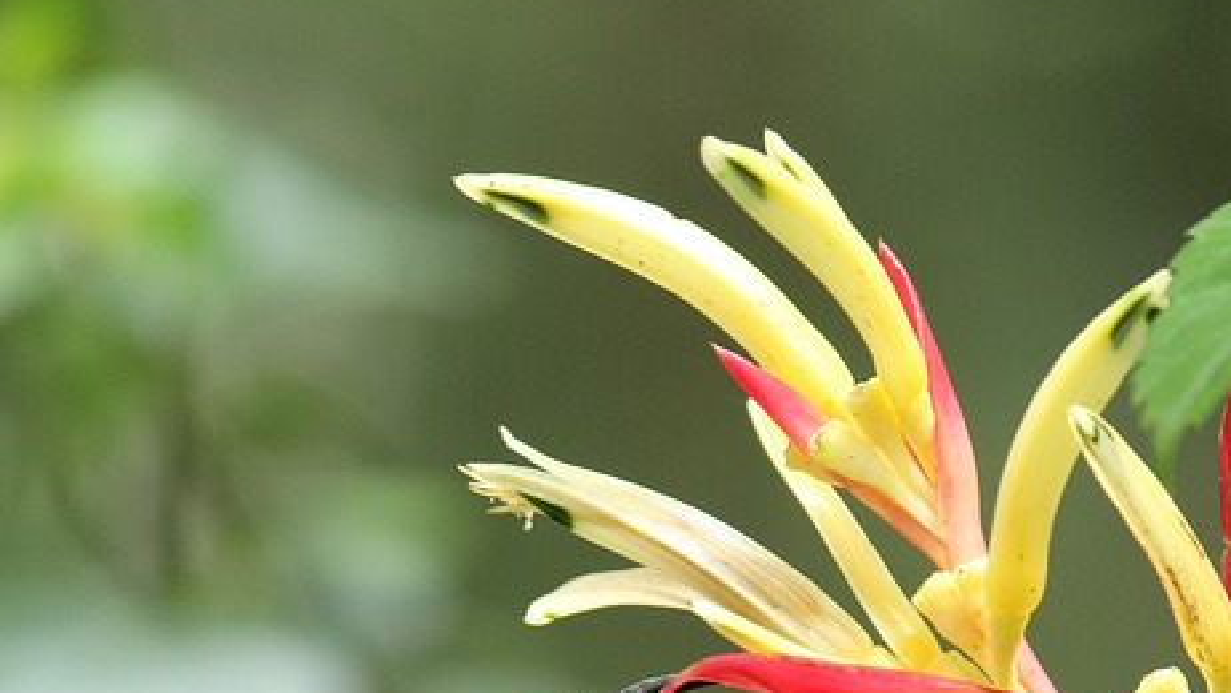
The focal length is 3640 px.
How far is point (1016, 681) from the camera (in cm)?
43.6
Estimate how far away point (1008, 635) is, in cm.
42.6
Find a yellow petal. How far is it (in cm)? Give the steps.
Pixel: (1056, 462)
Edges: (992, 675), (1163, 270)
Apparent span = √((1163 − 992)² + (675 − 270)²) = 440 px
True span ≈ 5.0 cm
Depth = focal length × true span / apparent span = 3640 × 5.0 / 440 = 41.4 cm
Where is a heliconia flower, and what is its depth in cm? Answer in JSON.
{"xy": [931, 494], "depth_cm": 44.2}
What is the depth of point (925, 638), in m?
0.441
